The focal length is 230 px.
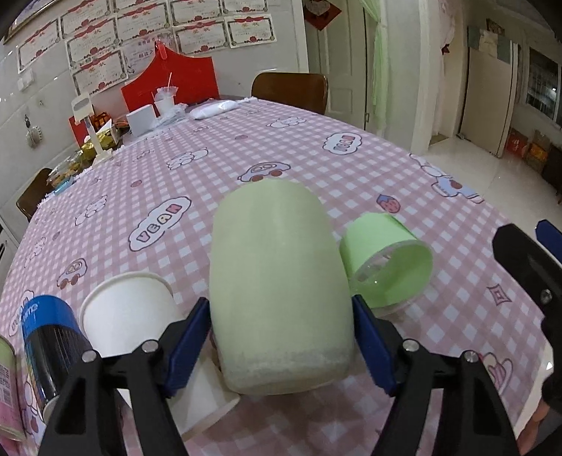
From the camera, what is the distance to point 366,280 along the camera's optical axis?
0.156m

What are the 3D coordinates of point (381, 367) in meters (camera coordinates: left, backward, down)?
(-0.037, -0.065, 0.050)

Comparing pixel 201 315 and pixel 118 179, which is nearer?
pixel 201 315

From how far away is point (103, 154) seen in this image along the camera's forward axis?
0.524 m

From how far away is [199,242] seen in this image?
0.702ft

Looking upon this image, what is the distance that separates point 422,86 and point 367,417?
2132 mm

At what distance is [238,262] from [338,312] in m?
0.049

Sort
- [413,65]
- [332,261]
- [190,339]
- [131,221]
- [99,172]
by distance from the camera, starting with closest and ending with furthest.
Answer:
1. [190,339]
2. [332,261]
3. [131,221]
4. [99,172]
5. [413,65]

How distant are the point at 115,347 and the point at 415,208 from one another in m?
0.279

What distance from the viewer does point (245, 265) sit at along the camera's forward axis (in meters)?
0.097

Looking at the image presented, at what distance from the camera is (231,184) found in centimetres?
28.5

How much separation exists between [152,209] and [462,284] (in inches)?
13.95

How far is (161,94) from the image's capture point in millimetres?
616

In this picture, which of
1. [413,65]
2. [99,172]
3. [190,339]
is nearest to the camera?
[190,339]

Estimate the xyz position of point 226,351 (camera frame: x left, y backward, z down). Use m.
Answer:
(0.022, -0.082, 0.050)

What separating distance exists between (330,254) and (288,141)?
1.005 ft

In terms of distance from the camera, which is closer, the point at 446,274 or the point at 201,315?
the point at 201,315

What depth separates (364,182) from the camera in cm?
26.2

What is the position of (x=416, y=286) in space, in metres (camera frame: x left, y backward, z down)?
(-0.096, -0.138, 0.040)

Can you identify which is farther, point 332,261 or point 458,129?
point 458,129

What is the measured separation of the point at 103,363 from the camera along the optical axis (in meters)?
0.055

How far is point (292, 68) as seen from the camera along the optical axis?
1170 millimetres

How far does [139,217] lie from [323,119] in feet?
1.301
